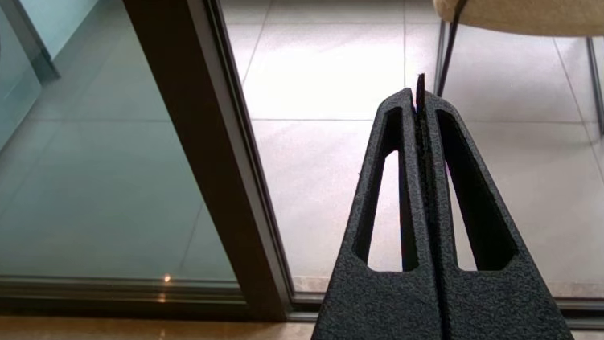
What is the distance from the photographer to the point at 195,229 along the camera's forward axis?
1069 millimetres

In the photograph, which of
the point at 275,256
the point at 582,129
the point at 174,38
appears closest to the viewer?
the point at 174,38

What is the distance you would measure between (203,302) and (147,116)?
58.2cm

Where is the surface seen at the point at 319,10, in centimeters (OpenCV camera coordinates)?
(7.5, -68.3, 220.4)

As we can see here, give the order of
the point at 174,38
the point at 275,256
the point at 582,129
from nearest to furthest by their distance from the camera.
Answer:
the point at 174,38, the point at 275,256, the point at 582,129

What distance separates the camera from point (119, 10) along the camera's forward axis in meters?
0.678

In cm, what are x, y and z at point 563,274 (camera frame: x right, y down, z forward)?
(67.5, 27.4, 129.0)

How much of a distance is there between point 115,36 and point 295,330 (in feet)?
2.700

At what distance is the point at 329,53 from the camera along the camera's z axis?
2.010 m

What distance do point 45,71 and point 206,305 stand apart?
680 millimetres

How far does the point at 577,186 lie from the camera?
146.9cm

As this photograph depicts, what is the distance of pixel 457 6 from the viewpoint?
56.09 inches

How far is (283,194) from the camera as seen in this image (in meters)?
1.586

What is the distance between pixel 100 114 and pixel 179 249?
39.6 centimetres

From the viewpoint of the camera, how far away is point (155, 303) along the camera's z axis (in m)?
1.303

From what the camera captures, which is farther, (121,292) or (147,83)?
(121,292)

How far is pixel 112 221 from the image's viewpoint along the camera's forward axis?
1.087 meters

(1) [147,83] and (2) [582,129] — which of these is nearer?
(1) [147,83]

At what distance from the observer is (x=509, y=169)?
154.1 cm

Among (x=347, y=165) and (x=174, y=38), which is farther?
(x=347, y=165)

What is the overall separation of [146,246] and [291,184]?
21.97 inches

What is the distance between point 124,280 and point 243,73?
936 millimetres

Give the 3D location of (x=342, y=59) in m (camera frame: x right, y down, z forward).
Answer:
(0.153, -0.420, 1.973)
